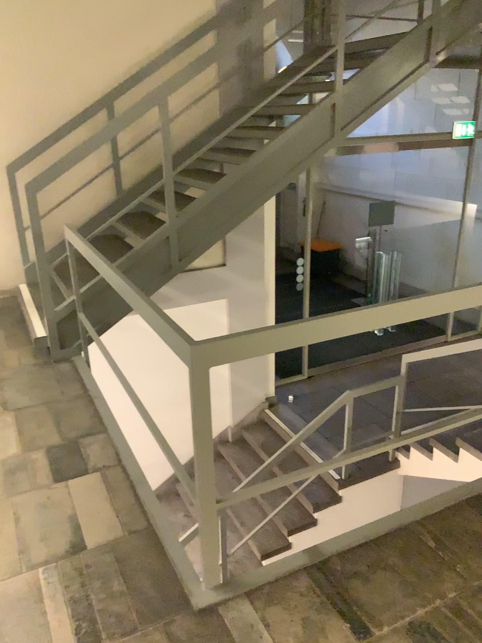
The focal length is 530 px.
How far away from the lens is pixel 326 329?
1733mm

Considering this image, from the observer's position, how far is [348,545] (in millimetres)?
1974

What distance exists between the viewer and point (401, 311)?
1916 millimetres

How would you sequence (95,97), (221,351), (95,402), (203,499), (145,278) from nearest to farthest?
(221,351) → (203,499) → (95,402) → (145,278) → (95,97)

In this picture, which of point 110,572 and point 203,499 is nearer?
point 203,499

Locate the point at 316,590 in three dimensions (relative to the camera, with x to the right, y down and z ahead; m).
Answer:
(0.25, 0.92, 1.78)

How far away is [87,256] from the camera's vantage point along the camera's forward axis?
2.53m

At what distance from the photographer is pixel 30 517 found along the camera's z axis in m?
2.11

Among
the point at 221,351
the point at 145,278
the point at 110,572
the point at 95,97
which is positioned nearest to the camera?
the point at 221,351

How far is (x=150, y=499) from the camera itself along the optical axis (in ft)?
7.13

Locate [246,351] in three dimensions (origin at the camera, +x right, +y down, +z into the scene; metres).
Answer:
(0.02, 0.11, 1.55)

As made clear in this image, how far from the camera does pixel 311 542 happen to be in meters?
2.01

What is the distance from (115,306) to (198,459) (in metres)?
2.19

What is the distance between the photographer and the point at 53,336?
140 inches

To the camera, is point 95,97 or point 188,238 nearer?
point 188,238

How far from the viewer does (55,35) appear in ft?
14.1

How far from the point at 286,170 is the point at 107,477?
2.48m

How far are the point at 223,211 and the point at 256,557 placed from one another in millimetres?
2404

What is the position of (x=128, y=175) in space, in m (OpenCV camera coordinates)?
(-1.04, -1.28, 4.95)

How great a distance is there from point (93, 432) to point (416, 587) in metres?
1.66

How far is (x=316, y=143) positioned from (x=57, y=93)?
2221mm

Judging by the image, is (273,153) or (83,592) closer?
(83,592)

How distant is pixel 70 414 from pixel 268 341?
5.56 feet
